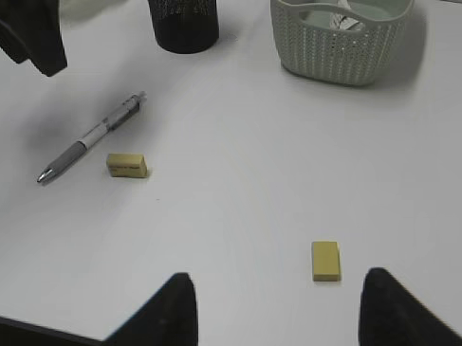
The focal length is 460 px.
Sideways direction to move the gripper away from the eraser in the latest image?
Left.
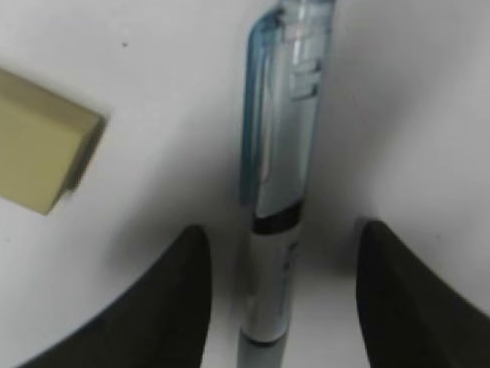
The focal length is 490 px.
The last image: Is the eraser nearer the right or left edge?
Left.
